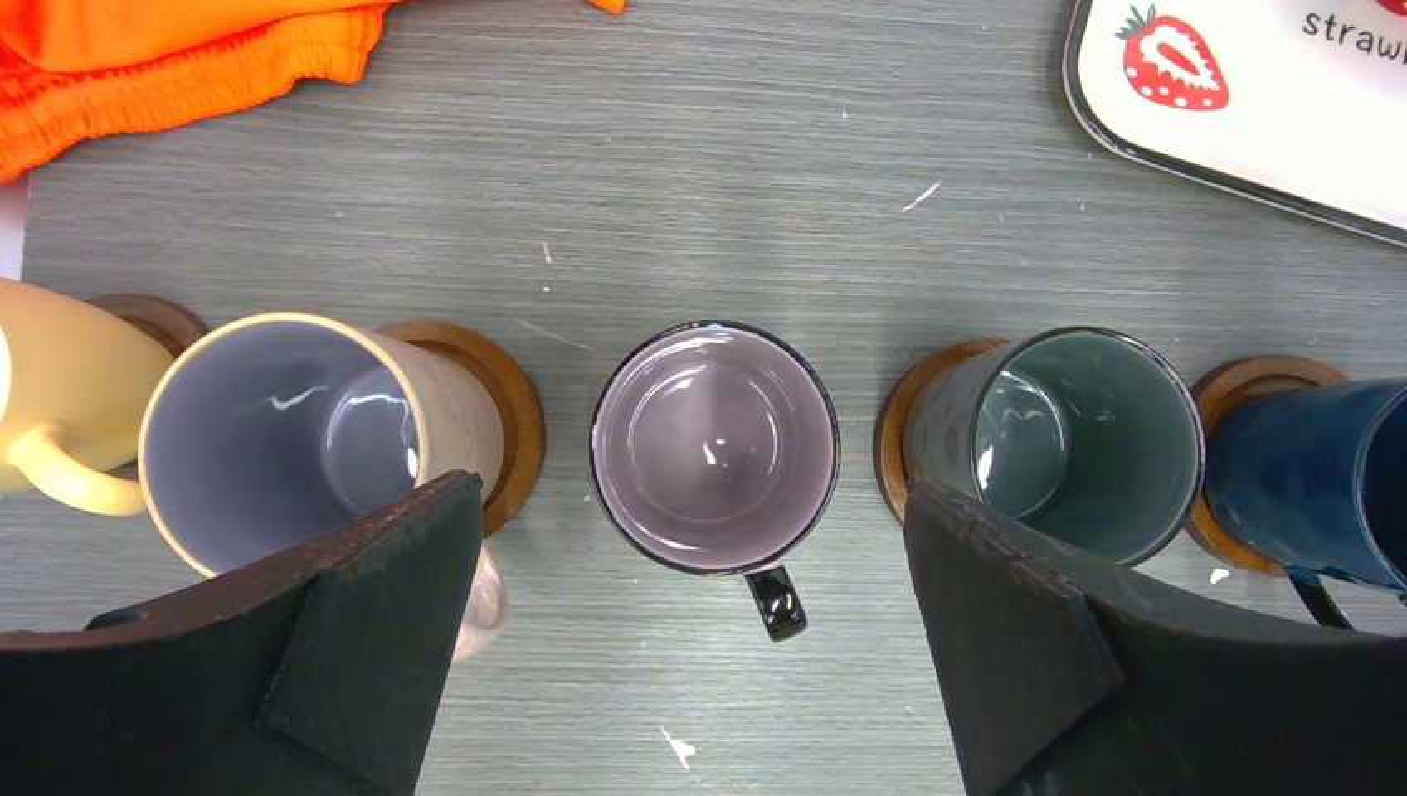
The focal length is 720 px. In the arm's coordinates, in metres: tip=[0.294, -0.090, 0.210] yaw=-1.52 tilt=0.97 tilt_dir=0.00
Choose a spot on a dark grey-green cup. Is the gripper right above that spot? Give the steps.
Dark grey-green cup: pixel (1052, 427)
Where the gripper would land: (668, 478)
Offset right in the image ≈ 0.185 m
Offset up in the image ≈ 0.025 m
Image right, in the arm's axes = (cos(yaw), sin(yaw)) = (cos(-1.52), sin(-1.52)) = (0.051, -0.999)
Image up, in the arm's axes = (-sin(yaw), cos(yaw)) = (0.999, 0.051)
Move = offset right × image right + offset up × image up = 0.185 × (0.051, -0.999) + 0.025 × (0.999, 0.051) = (0.034, -0.184) m
New position = tip + move = (0.294, -0.090) + (0.034, -0.184) = (0.328, -0.274) m
Length of the move = √(0.034² + (-0.184)²) = 0.187 m
Lined up (within 0.02 m)? 0.187 ≥ 0.02, so no
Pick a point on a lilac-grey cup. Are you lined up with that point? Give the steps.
Lilac-grey cup: pixel (715, 443)
Where the gripper would land: (668, 478)
Offset right in the image ≈ 0.022 m
Offset up in the image ≈ 0.017 m
Image right, in the arm's axes = (cos(yaw), sin(yaw)) = (cos(-1.52), sin(-1.52)) = (0.051, -0.999)
Image up, in the arm's axes = (-sin(yaw), cos(yaw)) = (0.999, 0.051)
Move = offset right × image right + offset up × image up = 0.022 × (0.051, -0.999) + 0.017 × (0.999, 0.051) = (0.018, -0.021) m
New position = tip + move = (0.294, -0.090) + (0.018, -0.021) = (0.312, -0.111) m
Length of the move = √(0.018² + (-0.021)²) = 0.028 m
Lined up (within 0.02 m)? 0.028 ≥ 0.02, so no
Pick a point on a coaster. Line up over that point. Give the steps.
Coaster: pixel (515, 382)
Where the gripper would land: (668, 478)
Offset right in the image ≈ -0.071 m
Offset up in the image ≈ 0.045 m
Image right, in the arm's axes = (cos(yaw), sin(yaw)) = (cos(-1.52), sin(-1.52)) = (0.051, -0.999)
Image up, in the arm's axes = (-sin(yaw), cos(yaw)) = (0.999, 0.051)
Move = offset right × image right + offset up × image up = -0.071 × (0.051, -0.999) + 0.045 × (0.999, 0.051) = (0.041, 0.073) m
New position = tip + move = (0.294, -0.090) + (0.041, 0.073) = (0.335, -0.017) m
Length of the move = √(0.041² + 0.073²) = 0.084 m
Lined up to begin with (within 0.02 m)? 0.084 ≥ 0.02, so no
